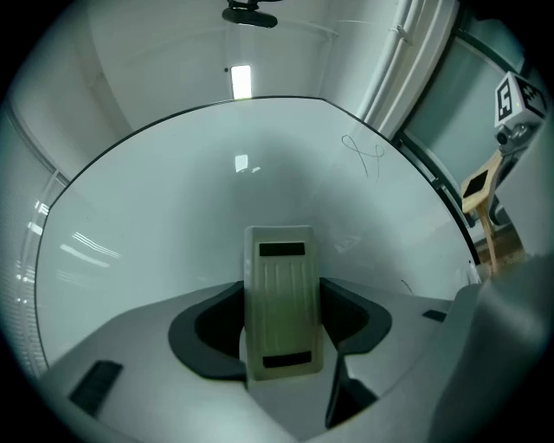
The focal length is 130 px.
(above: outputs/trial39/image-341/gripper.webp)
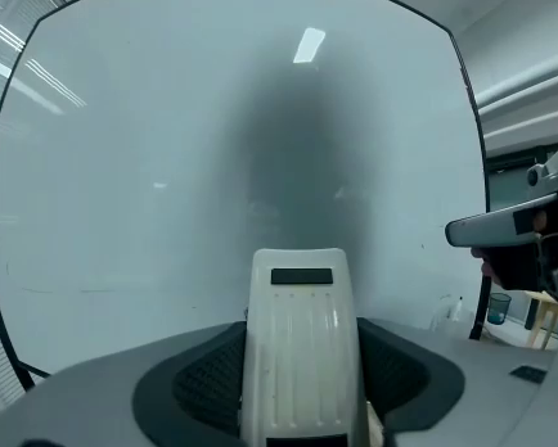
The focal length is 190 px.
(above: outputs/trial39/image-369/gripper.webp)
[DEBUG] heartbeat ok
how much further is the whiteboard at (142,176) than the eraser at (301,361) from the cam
Roughly 6.6 inches

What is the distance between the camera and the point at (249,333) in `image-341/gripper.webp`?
Roughly 2.5 inches

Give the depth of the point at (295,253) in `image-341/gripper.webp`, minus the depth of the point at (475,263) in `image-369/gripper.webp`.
-9.4 inches

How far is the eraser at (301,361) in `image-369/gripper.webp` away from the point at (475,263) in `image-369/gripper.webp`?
Roughly 20.7 inches

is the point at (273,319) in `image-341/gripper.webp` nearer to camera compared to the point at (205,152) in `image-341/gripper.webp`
Yes

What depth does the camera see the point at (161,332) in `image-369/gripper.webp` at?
Roughly 9.5 inches

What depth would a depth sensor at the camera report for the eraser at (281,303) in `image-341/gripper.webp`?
Roughly 2.9 inches

